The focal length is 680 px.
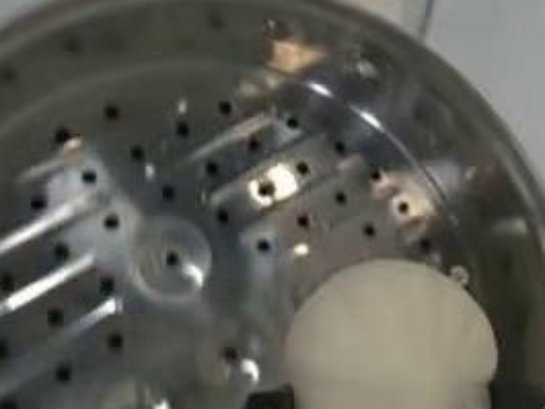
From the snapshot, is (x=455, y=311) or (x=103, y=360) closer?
(x=455, y=311)

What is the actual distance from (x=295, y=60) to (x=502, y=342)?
17.1cm

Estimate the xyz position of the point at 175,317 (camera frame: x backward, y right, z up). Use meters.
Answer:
(-0.315, -0.042, -0.051)

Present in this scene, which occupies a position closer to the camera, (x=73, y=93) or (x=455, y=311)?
(x=455, y=311)

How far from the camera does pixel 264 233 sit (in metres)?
0.335

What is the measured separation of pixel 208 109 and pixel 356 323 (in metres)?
0.152

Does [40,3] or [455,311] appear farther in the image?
[40,3]

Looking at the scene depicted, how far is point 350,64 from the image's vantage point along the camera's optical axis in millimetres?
324

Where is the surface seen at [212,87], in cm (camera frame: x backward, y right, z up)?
(-34.7, -2.8, 5.7)

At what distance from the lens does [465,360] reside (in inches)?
8.91

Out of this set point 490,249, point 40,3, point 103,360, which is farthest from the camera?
point 490,249

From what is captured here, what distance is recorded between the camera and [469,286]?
34.6cm

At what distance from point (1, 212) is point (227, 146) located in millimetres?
104

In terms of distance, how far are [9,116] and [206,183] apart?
88 mm

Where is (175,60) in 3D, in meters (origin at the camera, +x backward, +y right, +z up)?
(-0.338, -0.044, 0.068)

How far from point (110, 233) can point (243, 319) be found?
2.82 inches

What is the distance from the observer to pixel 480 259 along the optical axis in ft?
1.124

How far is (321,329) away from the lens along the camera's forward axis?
235 millimetres

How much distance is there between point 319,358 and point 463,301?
0.055 m

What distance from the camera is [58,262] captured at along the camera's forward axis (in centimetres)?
30.9

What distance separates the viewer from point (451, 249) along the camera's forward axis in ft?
1.142

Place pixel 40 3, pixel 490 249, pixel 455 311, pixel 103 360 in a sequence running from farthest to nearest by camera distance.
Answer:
1. pixel 490 249
2. pixel 103 360
3. pixel 40 3
4. pixel 455 311

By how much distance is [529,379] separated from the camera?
30.3 centimetres
